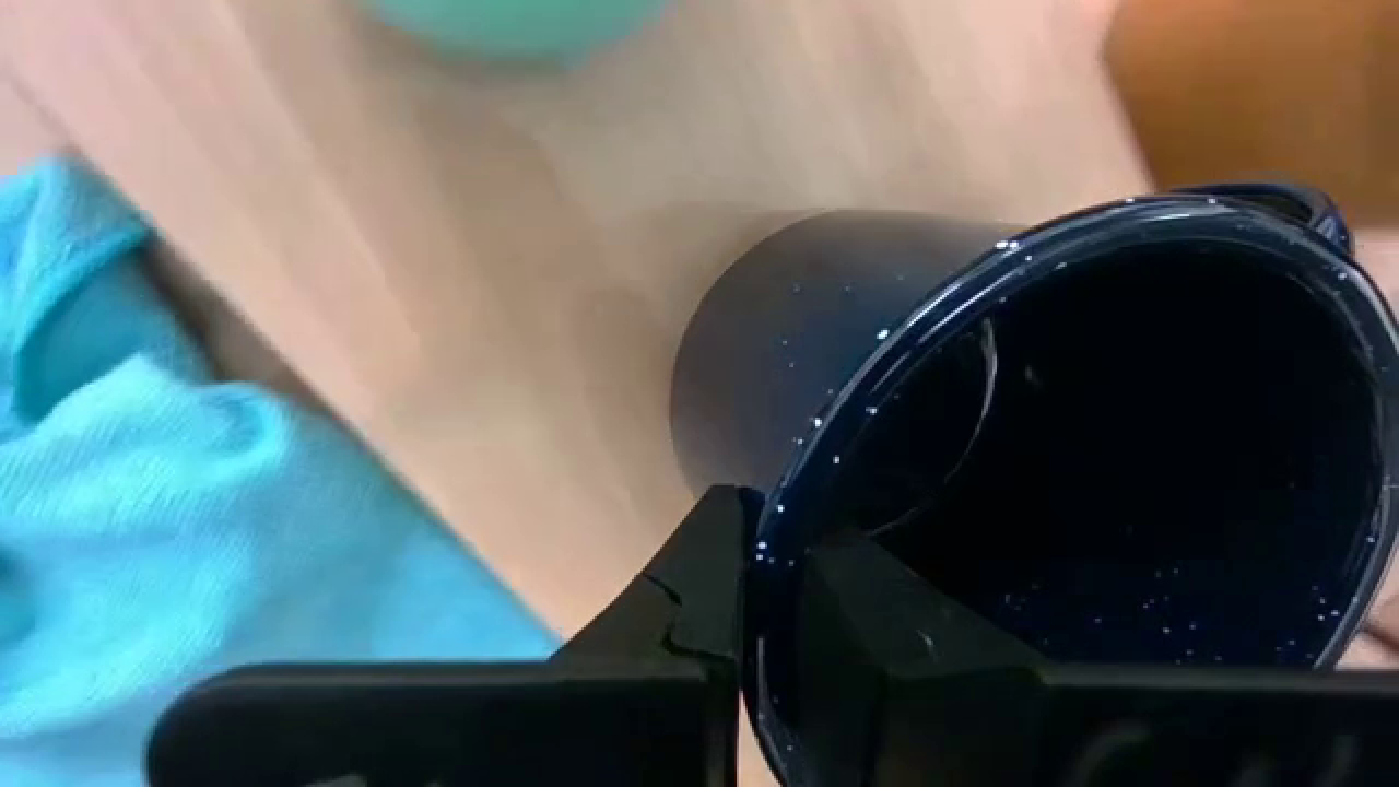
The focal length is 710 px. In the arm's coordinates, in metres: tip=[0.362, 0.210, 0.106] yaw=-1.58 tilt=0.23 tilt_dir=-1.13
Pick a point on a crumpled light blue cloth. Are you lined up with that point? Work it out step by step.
Crumpled light blue cloth: at (130, 503)
Spot straight below the gripper: (690, 410)
Error right in the picture ~ -0.125 m
Error up in the picture ~ -0.013 m
Picture right, in the arm's axes = (cos(yaw), sin(yaw)) = (cos(-1.58), sin(-1.58)) = (-0.009, -1.000)
Picture up, in the arm's axes = (-sin(yaw), cos(yaw)) = (1.000, -0.009)
Move = error right * picture right + error up * picture up = -0.125 * (-0.009, -1.000) + (-0.013) * (1.000, -0.009) = (-0.012, 0.125) m
Target = tip + move = (0.362, 0.210) + (-0.012, 0.125) = (0.350, 0.335) m
Distance to move = sqrt((-0.012)**2 + 0.125**2) = 0.126 m
Lined up (within 0.02 m)? 0.126 >= 0.02, so no
